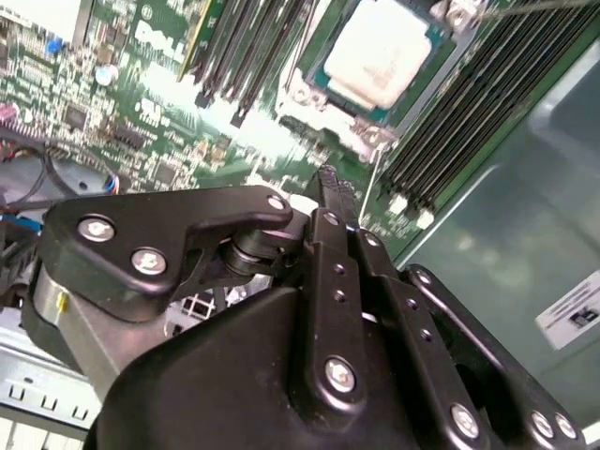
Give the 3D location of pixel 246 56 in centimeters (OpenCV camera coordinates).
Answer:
(-2.7, -8.6, 19.2)

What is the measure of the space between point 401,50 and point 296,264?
13.5 cm

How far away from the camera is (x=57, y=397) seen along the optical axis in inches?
8.68

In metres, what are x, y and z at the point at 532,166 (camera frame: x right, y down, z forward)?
(0.120, -0.029, 0.189)

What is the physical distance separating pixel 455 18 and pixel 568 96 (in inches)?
2.90

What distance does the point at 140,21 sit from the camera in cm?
18.7

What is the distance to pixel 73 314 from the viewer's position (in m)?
0.07

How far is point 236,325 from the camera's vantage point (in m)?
0.07

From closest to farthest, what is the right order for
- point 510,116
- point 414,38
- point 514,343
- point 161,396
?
point 161,396 → point 514,343 → point 414,38 → point 510,116

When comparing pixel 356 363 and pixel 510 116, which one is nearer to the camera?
pixel 356 363

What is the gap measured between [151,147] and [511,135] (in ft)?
0.69

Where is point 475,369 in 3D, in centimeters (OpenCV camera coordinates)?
(4.7, 3.9, 9.8)

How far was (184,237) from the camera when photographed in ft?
0.27

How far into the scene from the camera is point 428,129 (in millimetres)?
209

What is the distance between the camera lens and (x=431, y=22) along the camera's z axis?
17.9 centimetres

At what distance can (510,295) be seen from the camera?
0.17 meters

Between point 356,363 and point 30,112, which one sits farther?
point 30,112

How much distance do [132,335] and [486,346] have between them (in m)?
0.09

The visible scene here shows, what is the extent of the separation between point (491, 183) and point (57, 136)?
0.842ft

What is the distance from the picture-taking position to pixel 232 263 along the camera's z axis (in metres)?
0.11

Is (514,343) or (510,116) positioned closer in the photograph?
(514,343)

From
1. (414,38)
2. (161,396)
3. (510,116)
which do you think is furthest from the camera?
(510,116)

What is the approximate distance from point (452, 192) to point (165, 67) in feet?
0.60
